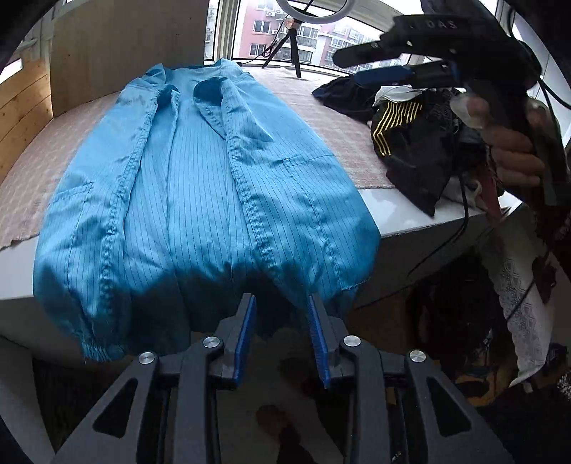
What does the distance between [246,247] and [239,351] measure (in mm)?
104

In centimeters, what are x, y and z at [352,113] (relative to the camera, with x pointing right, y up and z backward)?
(15.0, 27.2, -39.4)

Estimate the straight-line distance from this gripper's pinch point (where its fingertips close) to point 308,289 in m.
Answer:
0.045

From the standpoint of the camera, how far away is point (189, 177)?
20.4 centimetres

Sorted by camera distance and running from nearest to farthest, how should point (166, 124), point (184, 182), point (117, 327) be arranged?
point (117, 327) → point (184, 182) → point (166, 124)

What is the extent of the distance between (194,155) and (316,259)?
177mm

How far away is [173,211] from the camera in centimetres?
18.0

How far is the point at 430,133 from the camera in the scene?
278 millimetres

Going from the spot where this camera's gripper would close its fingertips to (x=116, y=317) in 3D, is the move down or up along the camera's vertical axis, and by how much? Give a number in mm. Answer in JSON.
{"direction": "down", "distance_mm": 28}

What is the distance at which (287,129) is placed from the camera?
0.268m

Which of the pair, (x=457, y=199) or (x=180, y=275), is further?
(x=457, y=199)

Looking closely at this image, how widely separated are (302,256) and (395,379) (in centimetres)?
12.2

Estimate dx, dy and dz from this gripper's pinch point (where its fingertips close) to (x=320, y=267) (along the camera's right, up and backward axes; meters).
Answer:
(0.031, 0.013, -0.045)

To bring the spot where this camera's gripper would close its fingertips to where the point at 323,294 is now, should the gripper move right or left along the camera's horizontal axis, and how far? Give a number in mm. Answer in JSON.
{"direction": "right", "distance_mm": 34}

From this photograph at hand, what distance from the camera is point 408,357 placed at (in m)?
0.063

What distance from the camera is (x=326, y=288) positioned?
0.567 ft

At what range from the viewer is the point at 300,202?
0.632 feet

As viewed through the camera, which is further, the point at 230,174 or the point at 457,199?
the point at 457,199

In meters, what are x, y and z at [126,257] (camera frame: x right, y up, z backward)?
(-0.128, -0.013, -0.148)

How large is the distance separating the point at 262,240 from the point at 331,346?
110mm

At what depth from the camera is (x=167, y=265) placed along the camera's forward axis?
0.155 metres

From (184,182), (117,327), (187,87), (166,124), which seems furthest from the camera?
(187,87)

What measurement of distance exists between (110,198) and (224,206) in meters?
0.115

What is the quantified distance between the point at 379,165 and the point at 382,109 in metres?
0.149

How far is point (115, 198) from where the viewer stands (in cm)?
16.0

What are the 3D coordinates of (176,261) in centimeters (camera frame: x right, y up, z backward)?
(-8.3, -1.6, -15.9)
